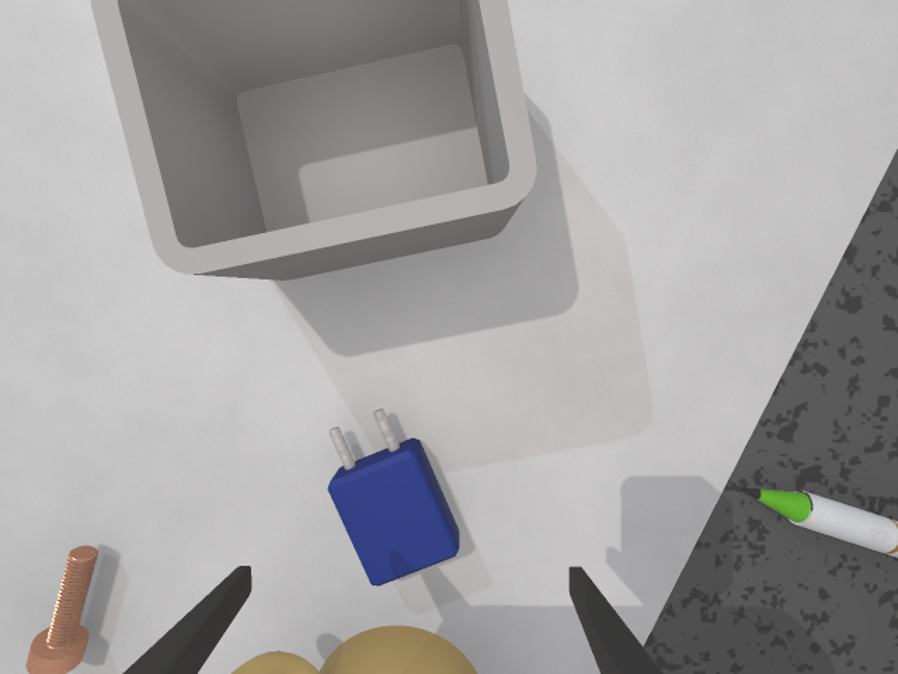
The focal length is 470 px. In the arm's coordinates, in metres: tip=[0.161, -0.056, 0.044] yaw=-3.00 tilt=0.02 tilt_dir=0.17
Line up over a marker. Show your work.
Marker: at (832, 518)
Where the gripper would land: (431, 456)
Gap right in the image: about 0.153 m
Gap up in the image: about -0.019 m
Image right, in the arm's axes = (cos(yaw), sin(yaw)) = (cos(-3.00), sin(-3.00)) = (-0.990, -0.141)
Image up, in the arm's axes = (-sin(yaw), cos(yaw)) = (0.141, -0.990)
Move = gap right * image right + gap up * image up = 0.153 * (-0.990, -0.141) + (-0.019) * (0.141, -0.990) = (-0.154, -0.003) m
Target = tip + move = (0.161, -0.056) + (-0.154, -0.003) = (0.007, -0.059) m
Length of the move = sqrt((-0.154)^2 + (-0.003)^2) = 0.154 m
Lined up before moving (within 0.02 m)? 0.154 >= 0.02, so no
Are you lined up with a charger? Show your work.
Charger: at (393, 507)
Where the gripper would land: (431, 456)
Gap right in the image: about -0.014 m
Gap up in the image: about -0.013 m
Image right, in the arm's axes = (cos(yaw), sin(yaw)) = (cos(-3.00), sin(-3.00)) = (-0.990, -0.141)
Image up, in the arm's axes = (-sin(yaw), cos(yaw)) = (0.141, -0.990)
Move = gap right * image right + gap up * image up = -0.014 * (-0.990, -0.141) + (-0.013) * (0.141, -0.990) = (0.012, 0.015) m
Target = tip + move = (0.161, -0.056) + (0.012, 0.015) = (0.173, -0.041) m
Length of the move = sqrt(0.012^2 + 0.015^2) = 0.019 m
Lined up (within 0.02 m)? 0.019 < 0.02, so yes
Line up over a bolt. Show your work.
Bolt: at (65, 629)
Where the gripper would land: (431, 456)
Gap right in the image: about -0.149 m
Gap up in the image: about -0.069 m
Image right, in the arm's axes = (cos(yaw), sin(yaw)) = (cos(-3.00), sin(-3.00)) = (-0.990, -0.141)
Image up, in the arm's axes = (-sin(yaw), cos(yaw)) = (0.141, -0.990)
Move = gap right * image right + gap up * image up = -0.149 * (-0.990, -0.141) + (-0.069) * (0.141, -0.990) = (0.138, 0.089) m
Target = tip + move = (0.161, -0.056) + (0.138, 0.089) = (0.299, 0.033) m
Length of the move = sqrt(0.138^2 + 0.089^2) = 0.164 m
Lined up before moving (within 0.02 m)? 0.164 >= 0.02, so no
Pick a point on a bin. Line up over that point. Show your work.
Bin: at (317, 128)
Where the gripper would land: (431, 456)
Gap right in the image: about -0.043 m
Gap up in the image: about 0.129 m
Image right, in the arm's axes = (cos(yaw), sin(yaw)) = (cos(-3.00), sin(-3.00)) = (-0.990, -0.141)
Image up, in the arm's axes = (-sin(yaw), cos(yaw)) = (0.141, -0.990)
Move = gap right * image right + gap up * image up = -0.043 * (-0.990, -0.141) + 0.129 * (0.141, -0.990) = (0.061, -0.122) m
Target = tip + move = (0.161, -0.056) + (0.061, -0.122) = (0.222, -0.178) m
Length of the move = sqrt(0.061^2 + (-0.122)^2) = 0.136 m
Lined up before moving (within 0.02 m)? 0.136 >= 0.02, so no
